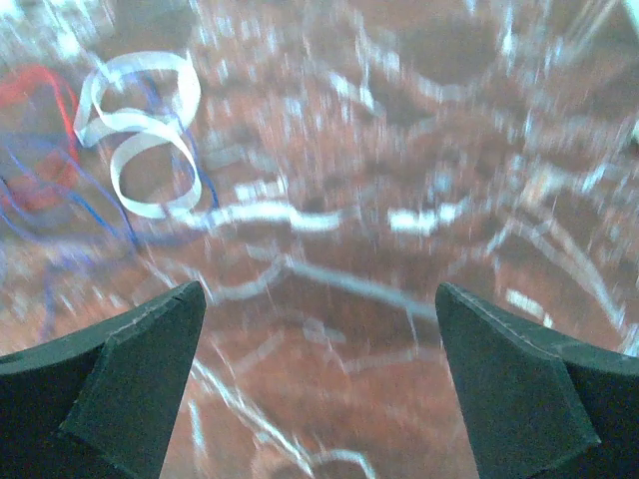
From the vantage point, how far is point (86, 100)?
29.8cm

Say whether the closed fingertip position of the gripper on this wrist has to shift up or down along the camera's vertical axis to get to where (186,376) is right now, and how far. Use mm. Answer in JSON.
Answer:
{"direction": "down", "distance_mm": 28}

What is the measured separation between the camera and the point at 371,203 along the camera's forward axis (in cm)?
26.0

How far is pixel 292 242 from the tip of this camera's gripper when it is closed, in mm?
104

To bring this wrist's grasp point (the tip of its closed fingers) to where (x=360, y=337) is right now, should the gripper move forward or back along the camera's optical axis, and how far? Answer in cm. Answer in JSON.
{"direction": "forward", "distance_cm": 7.8}

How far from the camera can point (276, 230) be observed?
0.254 m

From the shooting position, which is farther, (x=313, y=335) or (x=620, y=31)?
(x=620, y=31)

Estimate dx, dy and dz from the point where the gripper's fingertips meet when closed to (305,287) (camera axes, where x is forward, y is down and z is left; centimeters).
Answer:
(9.0, 1.0, 0.5)

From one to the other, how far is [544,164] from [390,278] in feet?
0.455

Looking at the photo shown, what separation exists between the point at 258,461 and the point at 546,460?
0.540 feet

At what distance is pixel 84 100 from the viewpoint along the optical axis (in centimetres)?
29.8

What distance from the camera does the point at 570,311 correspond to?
23.0 cm

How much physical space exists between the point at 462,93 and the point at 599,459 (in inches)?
10.99

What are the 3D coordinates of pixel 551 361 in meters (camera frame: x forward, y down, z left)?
(0.075, 0.023, -0.045)

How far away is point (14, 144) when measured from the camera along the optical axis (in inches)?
11.17

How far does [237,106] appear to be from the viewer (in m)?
0.293

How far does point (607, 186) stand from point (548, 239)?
0.062m

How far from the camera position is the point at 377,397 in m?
0.215

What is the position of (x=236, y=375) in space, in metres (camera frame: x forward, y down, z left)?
(0.221, 0.075, 0.049)

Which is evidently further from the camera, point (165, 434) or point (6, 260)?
point (6, 260)

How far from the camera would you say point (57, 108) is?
0.970 feet

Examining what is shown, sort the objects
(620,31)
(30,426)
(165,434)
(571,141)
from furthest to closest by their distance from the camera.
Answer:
(620,31)
(571,141)
(165,434)
(30,426)

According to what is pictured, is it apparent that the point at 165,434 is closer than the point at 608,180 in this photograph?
Yes

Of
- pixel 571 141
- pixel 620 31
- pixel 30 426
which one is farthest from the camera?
pixel 620 31

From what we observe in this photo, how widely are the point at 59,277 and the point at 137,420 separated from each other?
19.0cm

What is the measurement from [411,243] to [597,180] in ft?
0.454

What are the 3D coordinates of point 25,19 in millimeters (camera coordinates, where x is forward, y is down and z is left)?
(333, -191, 254)
